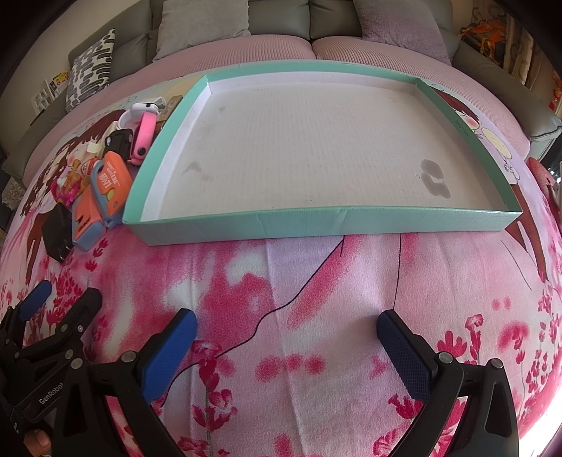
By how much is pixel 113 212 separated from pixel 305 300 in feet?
0.511

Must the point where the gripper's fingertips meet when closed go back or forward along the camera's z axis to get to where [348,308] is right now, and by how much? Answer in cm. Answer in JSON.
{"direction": "back", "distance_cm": 2.5}

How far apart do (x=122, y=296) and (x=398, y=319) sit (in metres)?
0.163

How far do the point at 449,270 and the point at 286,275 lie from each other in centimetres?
10.5

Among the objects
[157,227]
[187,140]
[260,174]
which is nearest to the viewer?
[157,227]

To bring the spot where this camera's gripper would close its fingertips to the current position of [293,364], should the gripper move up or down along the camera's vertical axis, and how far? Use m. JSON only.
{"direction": "down", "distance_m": 0.019}

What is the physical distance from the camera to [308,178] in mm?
141

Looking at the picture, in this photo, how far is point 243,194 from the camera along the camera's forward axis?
138mm

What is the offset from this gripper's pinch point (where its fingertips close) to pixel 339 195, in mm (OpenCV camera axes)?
(34, -70, 4)

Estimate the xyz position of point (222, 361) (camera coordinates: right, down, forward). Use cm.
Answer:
(-3.1, 5.6, 9.4)

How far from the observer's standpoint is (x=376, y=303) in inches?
4.12

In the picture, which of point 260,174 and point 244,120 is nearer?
point 260,174

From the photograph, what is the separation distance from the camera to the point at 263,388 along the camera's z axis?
0.087m

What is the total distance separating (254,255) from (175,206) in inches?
2.86

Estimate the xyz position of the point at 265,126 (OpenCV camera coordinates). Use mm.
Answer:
(-18, -110, 172)

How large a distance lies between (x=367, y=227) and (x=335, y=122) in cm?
11.9

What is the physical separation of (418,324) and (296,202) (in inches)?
4.04

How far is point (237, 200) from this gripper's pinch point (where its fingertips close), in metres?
0.075

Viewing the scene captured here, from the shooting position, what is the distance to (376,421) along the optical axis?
0.245ft

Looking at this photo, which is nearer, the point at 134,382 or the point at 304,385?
the point at 134,382

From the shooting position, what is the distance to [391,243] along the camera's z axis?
120 millimetres

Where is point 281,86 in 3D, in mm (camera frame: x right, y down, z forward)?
(-5, -200, 212)

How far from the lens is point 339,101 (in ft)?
0.620

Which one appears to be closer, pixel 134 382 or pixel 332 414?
pixel 134 382

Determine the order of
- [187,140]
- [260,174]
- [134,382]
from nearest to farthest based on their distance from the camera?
1. [134,382]
2. [260,174]
3. [187,140]

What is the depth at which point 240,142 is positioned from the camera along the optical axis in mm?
164

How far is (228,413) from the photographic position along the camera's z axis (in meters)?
0.081
